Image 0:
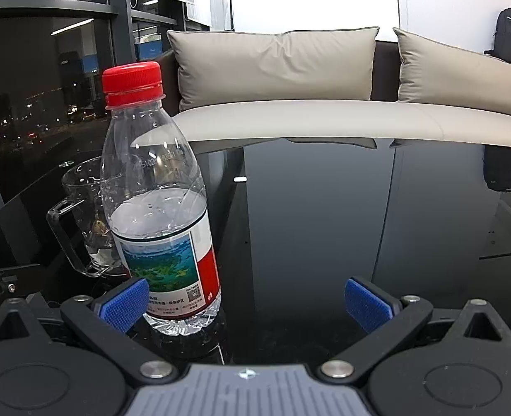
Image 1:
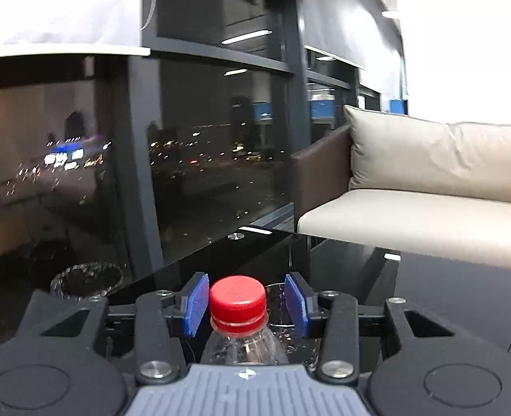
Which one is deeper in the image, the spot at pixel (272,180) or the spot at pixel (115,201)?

the spot at pixel (272,180)

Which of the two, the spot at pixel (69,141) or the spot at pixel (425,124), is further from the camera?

the spot at pixel (425,124)

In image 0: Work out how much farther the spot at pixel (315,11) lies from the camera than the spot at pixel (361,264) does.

110.2 centimeters

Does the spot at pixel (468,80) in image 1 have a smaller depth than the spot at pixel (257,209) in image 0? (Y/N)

N

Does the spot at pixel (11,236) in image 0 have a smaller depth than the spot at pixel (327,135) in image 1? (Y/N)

Y

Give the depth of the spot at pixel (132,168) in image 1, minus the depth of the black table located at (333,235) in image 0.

84.9 centimeters

